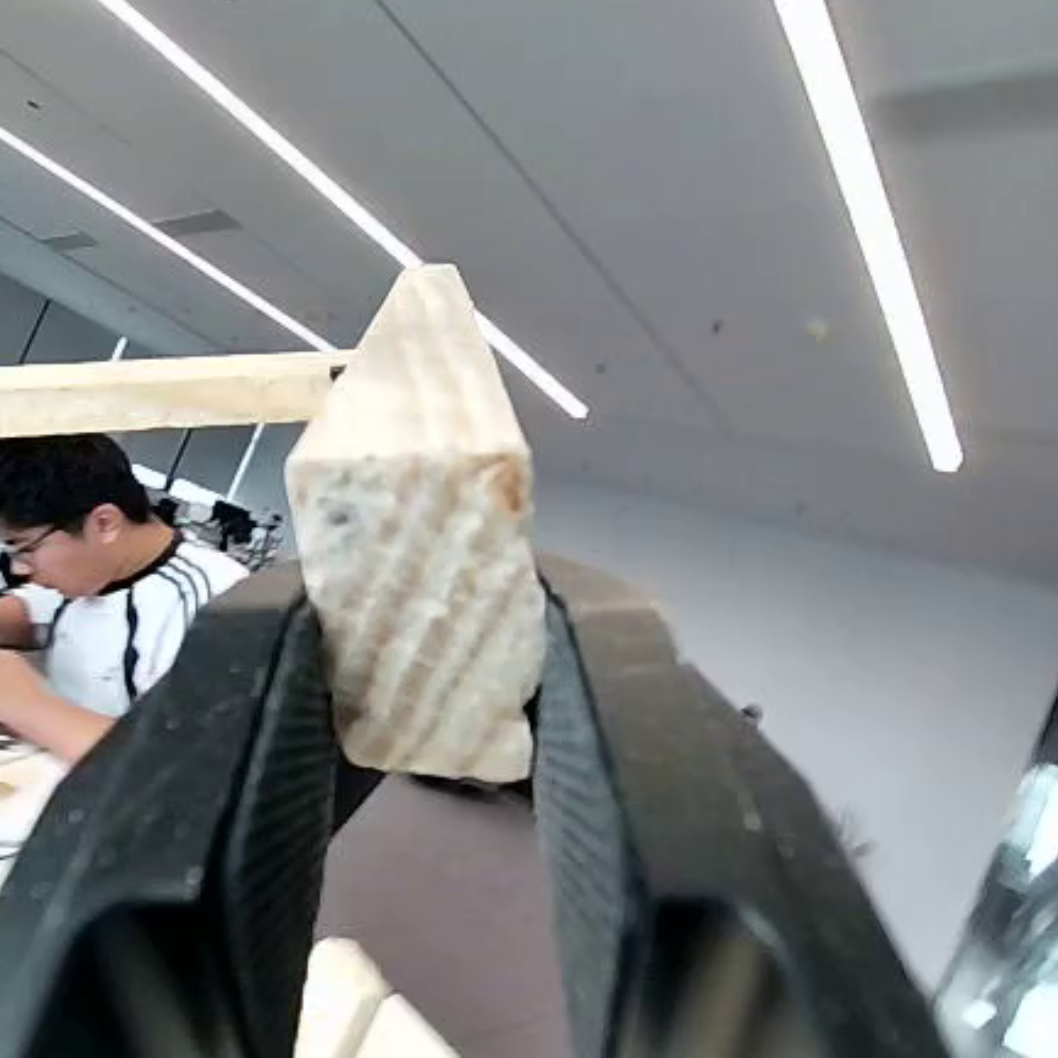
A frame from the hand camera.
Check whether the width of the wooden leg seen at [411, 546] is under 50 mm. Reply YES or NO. YES
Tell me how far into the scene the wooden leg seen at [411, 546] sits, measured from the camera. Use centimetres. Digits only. 8
